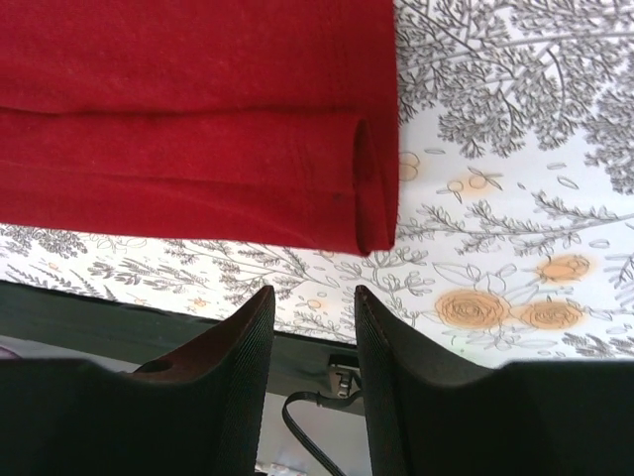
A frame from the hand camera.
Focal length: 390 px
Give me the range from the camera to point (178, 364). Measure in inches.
Around 2.9 inches.
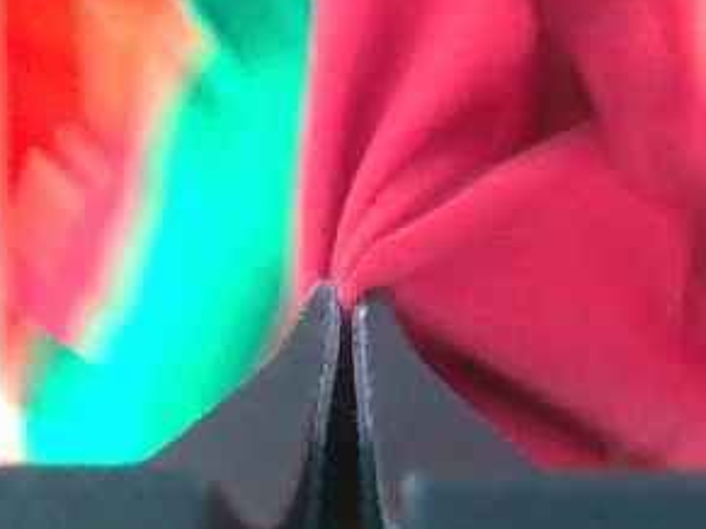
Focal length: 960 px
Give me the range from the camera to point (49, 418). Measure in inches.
Around 14.7 inches.
